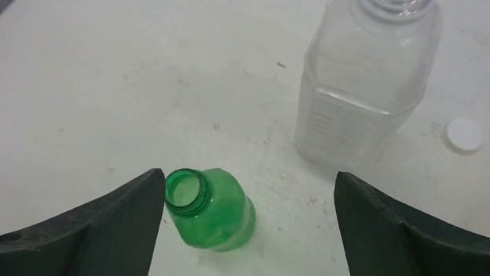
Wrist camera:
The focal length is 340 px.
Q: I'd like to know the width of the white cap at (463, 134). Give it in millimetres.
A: 41 millimetres
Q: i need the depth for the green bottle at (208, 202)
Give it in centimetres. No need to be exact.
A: 21 centimetres
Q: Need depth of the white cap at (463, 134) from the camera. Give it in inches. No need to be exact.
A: 14 inches
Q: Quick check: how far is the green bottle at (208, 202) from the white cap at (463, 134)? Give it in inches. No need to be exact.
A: 12 inches
